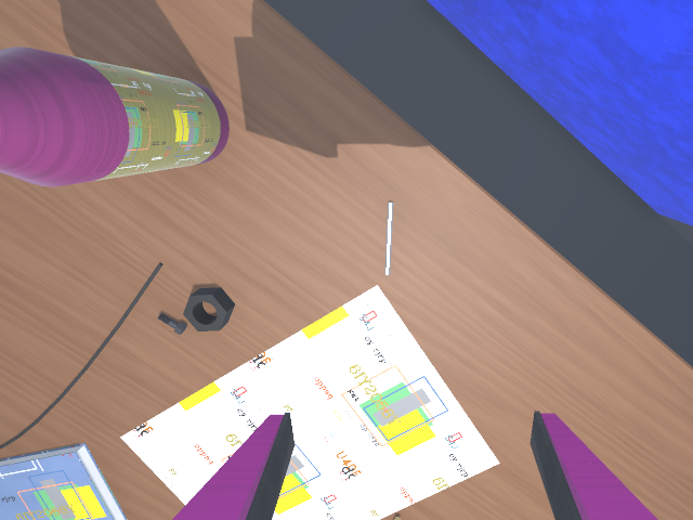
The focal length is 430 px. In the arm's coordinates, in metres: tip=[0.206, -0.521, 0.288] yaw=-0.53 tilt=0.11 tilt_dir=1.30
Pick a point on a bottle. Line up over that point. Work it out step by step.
Bottle: pixel (77, 118)
Where the gripper would land: (417, 246)
Error right in the picture ≈ -0.144 m
Error up in the picture ≈ 0.096 m
Picture right, in the arm's axes = (cos(yaw), sin(yaw)) = (cos(-0.53), sin(-0.53)) = (0.863, -0.506)
Picture up, in the arm's axes = (-sin(yaw), cos(yaw)) = (0.506, 0.863)
Move = error right × picture right + error up × picture up = -0.144 × (0.863, -0.506) + 0.096 × (0.506, 0.863) = (-0.076, 0.156) m
Target = tip + move = (0.206, -0.521) + (-0.076, 0.156) = (0.130, -0.365) m
Length of the move = √((-0.076)² + 0.156²) = 0.174 m
Lined up before moving (within 0.02 m)? 0.174 ≥ 0.02, so no
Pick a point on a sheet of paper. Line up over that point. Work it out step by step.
Sheet of paper: pixel (342, 415)
Where the gripper would land: (417, 246)
Error right in the picture ≈ -0.069 m
Error up in the picture ≈ -0.161 m
Picture right, in the arm's axes = (cos(yaw), sin(yaw)) = (cos(-0.53), sin(-0.53)) = (0.863, -0.506)
Picture up, in the arm's axes = (-sin(yaw), cos(yaw)) = (0.506, 0.863)
Move = error right × picture right + error up × picture up = -0.069 × (0.863, -0.506) + (-0.161) × (0.506, 0.863) = (-0.141, -0.104) m
Target = tip + move = (0.206, -0.521) + (-0.141, -0.104) = (0.065, -0.625) m
Length of the move = √((-0.141)² + (-0.104)²) = 0.175 m
Lined up before moving (within 0.02 m)? 0.175 ≥ 0.02, so no
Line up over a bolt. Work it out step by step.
Bolt: pixel (173, 324)
Where the gripper would land: (417, 246)
Error right in the picture ≈ -0.208 m
Error up in the picture ≈ -0.067 m
Picture right, in the arm's axes = (cos(yaw), sin(yaw)) = (cos(-0.53), sin(-0.53)) = (0.863, -0.506)
Picture up, in the arm's axes = (-sin(yaw), cos(yaw)) = (0.506, 0.863)
Move = error right × picture right + error up × picture up = -0.208 × (0.863, -0.506) + (-0.067) × (0.506, 0.863) = (-0.213, 0.047) m
Target = tip + move = (0.206, -0.521) + (-0.213, 0.047) = (-0.007, -0.474) m
Length of the move = √((-0.213)² + 0.047²) = 0.218 m
Lined up before moving (within 0.02 m)? 0.218 ≥ 0.02, so no
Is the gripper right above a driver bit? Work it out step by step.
Driver bit: pixel (389, 238)
Where the gripper would land: (417, 246)
Error right in the picture ≈ -0.022 m
Error up in the picture ≈ 0.007 m
Picture right, in the arm's axes = (cos(yaw), sin(yaw)) = (cos(-0.53), sin(-0.53)) = (0.863, -0.506)
Picture up, in the arm's axes = (-sin(yaw), cos(yaw)) = (0.506, 0.863)
Move = error right × picture right + error up × picture up = -0.022 × (0.863, -0.506) + 0.007 × (0.506, 0.863) = (-0.015, 0.017) m
Target = tip + move = (0.206, -0.521) + (-0.015, 0.017) = (0.191, -0.504) m
Length of the move = √((-0.015)² + 0.017²) = 0.023 m
Lined up (within 0.02 m)? 0.023 ≥ 0.02, so no
